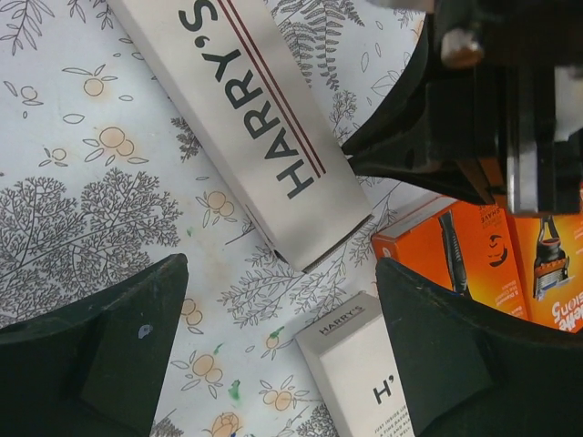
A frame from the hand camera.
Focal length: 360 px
quick one: does the orange box near (x=454, y=241) move right or left to get to the white box near (x=347, y=350)?
left
Would the fingertips undershoot the orange box near (x=454, y=241) if the gripper advanced 2.7 cm? Answer yes or no.
Yes.
